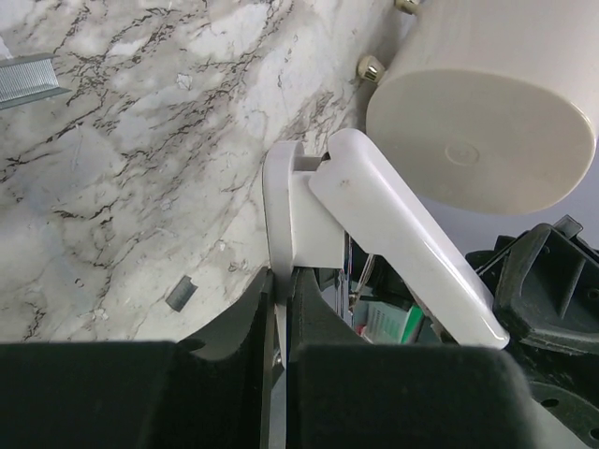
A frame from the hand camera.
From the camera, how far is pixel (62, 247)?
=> 16.1 cm.
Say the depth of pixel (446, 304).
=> 14.0 cm.
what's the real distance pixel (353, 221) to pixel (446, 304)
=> 5.0 cm.
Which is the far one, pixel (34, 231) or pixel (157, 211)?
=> Pixel (157, 211).
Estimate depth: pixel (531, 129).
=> 34.6 cm.
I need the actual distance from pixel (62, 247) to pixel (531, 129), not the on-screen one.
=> 38.7 cm.
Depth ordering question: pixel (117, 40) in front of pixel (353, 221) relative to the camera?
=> No.
